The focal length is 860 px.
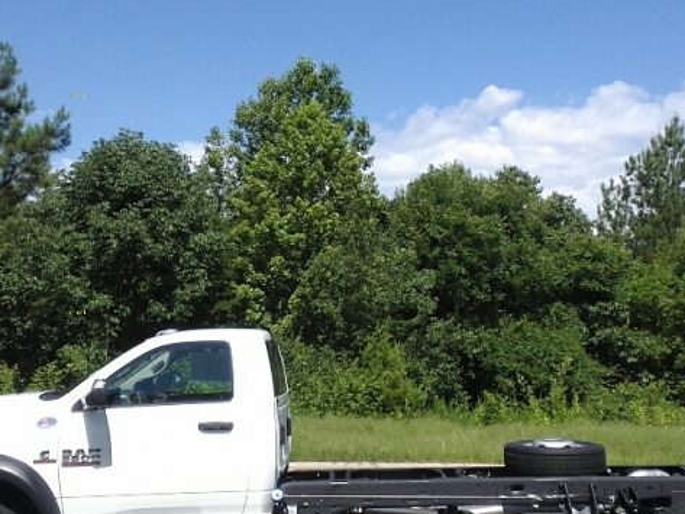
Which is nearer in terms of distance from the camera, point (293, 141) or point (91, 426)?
point (91, 426)

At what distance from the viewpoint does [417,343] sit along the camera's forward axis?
29.7 m

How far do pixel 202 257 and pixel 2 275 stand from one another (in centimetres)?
635

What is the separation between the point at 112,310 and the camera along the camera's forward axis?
26305 millimetres

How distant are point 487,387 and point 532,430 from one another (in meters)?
14.1

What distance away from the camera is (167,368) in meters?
6.62

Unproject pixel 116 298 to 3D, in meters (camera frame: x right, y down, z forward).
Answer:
(-6.91, 1.28, 26.59)

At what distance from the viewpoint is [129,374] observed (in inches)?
257

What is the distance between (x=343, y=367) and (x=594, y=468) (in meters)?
20.2

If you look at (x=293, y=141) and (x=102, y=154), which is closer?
(x=102, y=154)

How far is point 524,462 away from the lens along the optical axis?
6.93m

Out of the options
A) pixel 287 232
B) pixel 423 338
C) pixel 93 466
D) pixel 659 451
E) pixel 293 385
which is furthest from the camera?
pixel 287 232

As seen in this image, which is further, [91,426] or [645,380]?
[645,380]

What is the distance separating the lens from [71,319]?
26555 millimetres

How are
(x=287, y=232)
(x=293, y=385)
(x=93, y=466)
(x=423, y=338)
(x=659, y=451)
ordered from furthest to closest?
(x=287, y=232), (x=423, y=338), (x=293, y=385), (x=659, y=451), (x=93, y=466)

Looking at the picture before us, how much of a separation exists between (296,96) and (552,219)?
14.2 m

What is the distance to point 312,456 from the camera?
12.4 meters

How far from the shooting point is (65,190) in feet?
88.4

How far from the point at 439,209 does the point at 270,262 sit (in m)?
7.32

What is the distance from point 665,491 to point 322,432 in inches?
346

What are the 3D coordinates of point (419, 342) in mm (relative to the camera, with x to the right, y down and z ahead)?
(2642, 2934, 29726)

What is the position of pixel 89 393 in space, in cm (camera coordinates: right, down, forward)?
(-183, 98, 630)

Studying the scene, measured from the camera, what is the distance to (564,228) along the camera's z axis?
36743 mm
